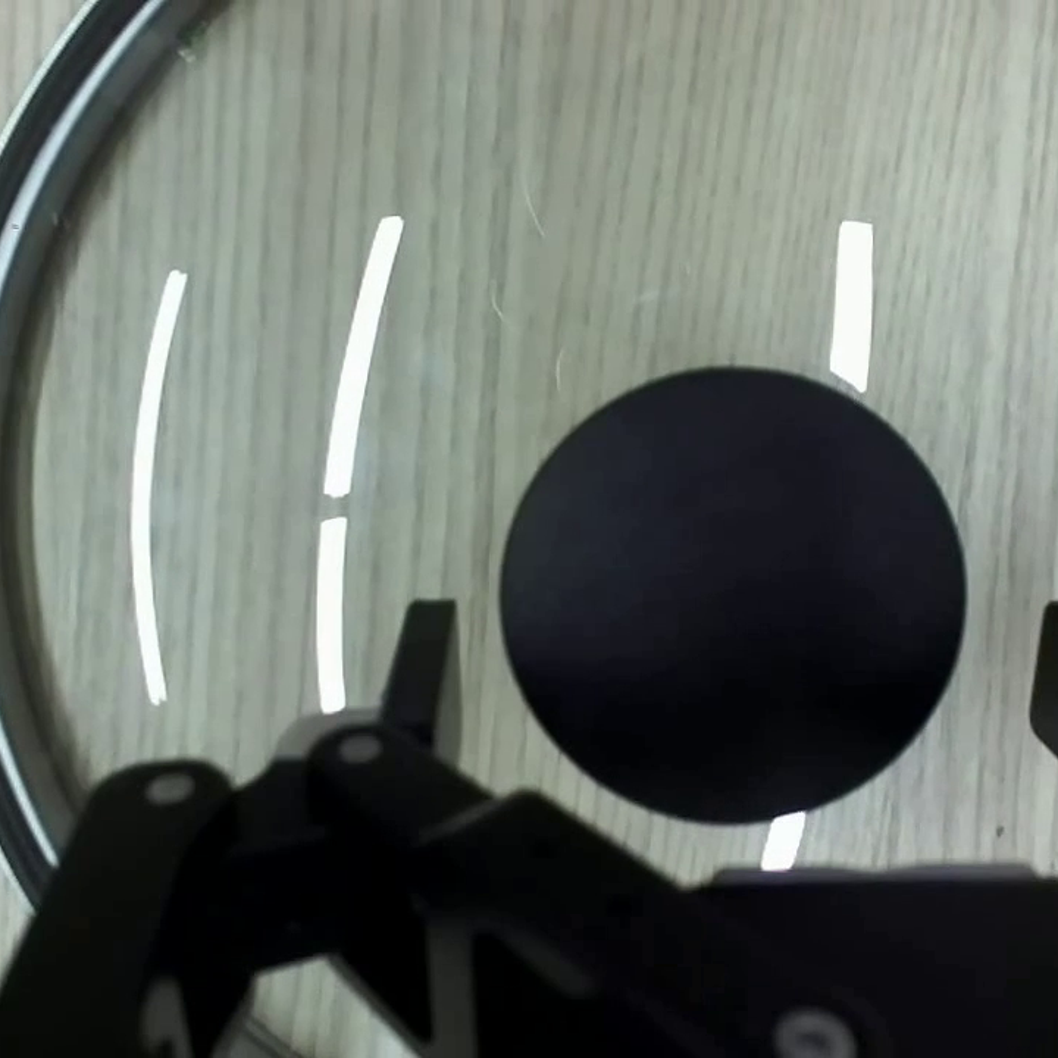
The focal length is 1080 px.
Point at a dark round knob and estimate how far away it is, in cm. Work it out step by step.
Location: (735, 582)
Edge pixels: (632, 393), (834, 798)
Size in pixels = √((834 - 632)² + (798 - 393)²) = 453 px
Physical size ≈ 5.9 cm
Distance from the camera = focal length × physical size / size in pixels = 1080 × 5.9 / 453 = 14.1 cm
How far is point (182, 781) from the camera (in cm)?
10.8
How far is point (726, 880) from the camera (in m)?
0.10
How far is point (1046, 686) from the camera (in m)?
0.16
